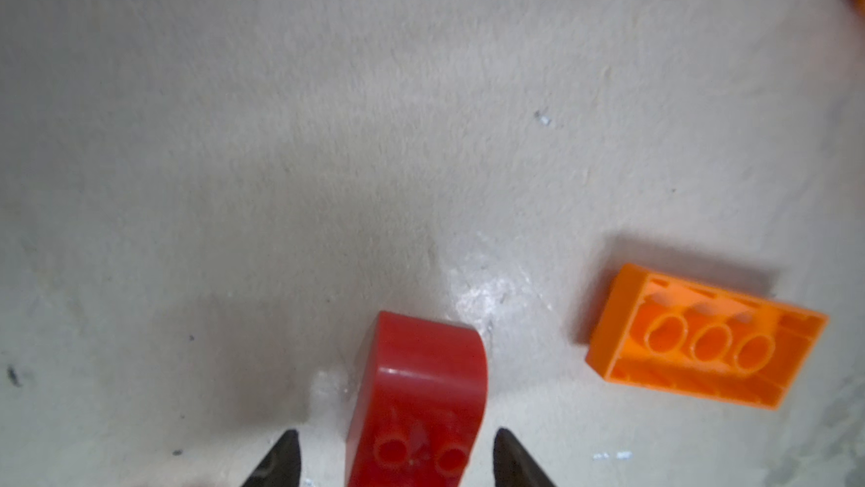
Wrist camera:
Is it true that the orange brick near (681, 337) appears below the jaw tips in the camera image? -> no
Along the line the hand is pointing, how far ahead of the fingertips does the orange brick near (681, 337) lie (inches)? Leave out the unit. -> 0.5
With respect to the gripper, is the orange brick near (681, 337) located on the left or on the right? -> right
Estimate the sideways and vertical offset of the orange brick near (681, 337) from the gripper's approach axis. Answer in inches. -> right by 3.2, up by 1.0
